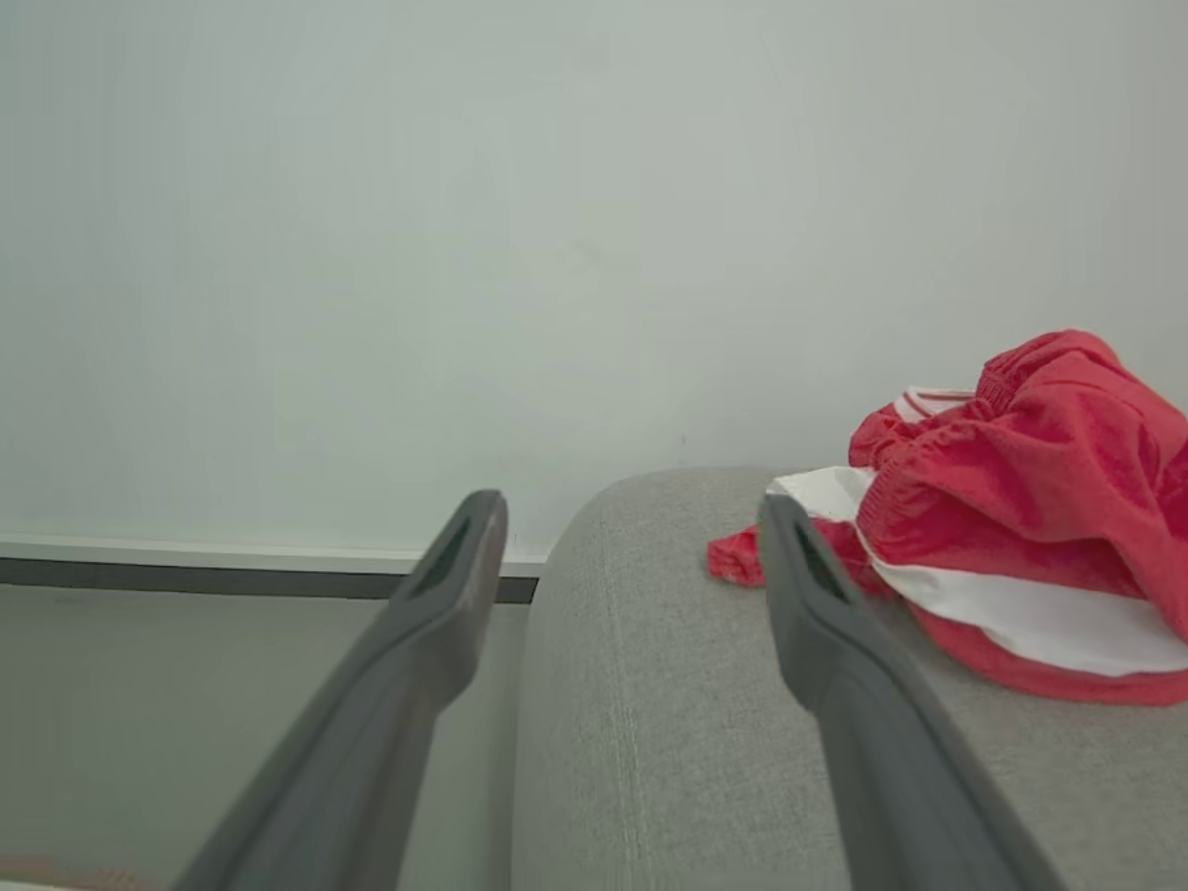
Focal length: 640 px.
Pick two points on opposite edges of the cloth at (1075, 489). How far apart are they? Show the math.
Real size ≈ 12.8 cm
Endpoints: (946, 649), (1154, 392)
Size in pixels = sqrt((1154 - 946)^2 + (649 - 392)^2) = 331 px
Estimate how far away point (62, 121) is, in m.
0.50
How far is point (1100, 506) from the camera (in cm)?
21.5
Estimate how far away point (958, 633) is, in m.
0.27
